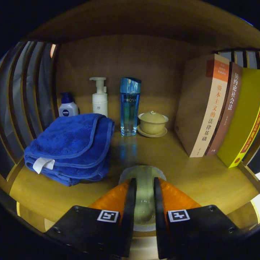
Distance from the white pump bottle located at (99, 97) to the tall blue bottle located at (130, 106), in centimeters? 9.5
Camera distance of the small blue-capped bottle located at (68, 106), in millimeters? 324
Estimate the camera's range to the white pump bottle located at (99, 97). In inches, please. 12.6
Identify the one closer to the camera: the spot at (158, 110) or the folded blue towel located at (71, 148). folded blue towel located at (71, 148)
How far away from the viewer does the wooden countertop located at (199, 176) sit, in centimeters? 19.5
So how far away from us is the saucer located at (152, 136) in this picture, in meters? 0.331
